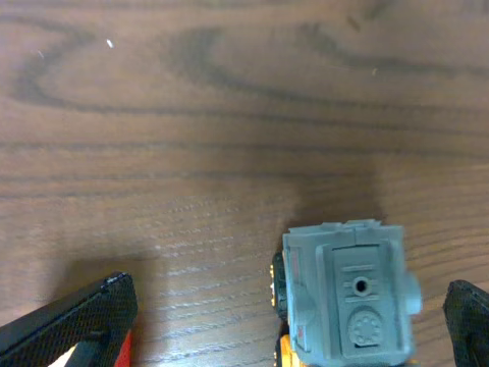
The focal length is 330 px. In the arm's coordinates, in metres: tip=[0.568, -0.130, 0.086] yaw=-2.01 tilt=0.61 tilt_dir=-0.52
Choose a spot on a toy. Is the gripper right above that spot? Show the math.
Toy: pixel (345, 289)
Where the gripper would land: (282, 286)
Offset right in the image ≈ 0.023 m
Offset up in the image ≈ 0.001 m
Image right, in the arm's axes = (cos(yaw), sin(yaw)) = (cos(-2.01), sin(-2.01)) = (-0.425, -0.905)
Image up, in the arm's axes = (-sin(yaw), cos(yaw)) = (0.905, -0.425)
Move = offset right × image right + offset up × image up = 0.023 × (-0.425, -0.905) + 0.001 × (0.905, -0.425) = (-0.009, -0.021) m
New position = tip + move = (0.568, -0.130) + (-0.009, -0.021) = (0.559, -0.151) m
Distance to move = √((-0.009)² + (-0.021)²) = 0.023 m
Lined up (within 0.02 m)? 0.023 ≥ 0.02, so no
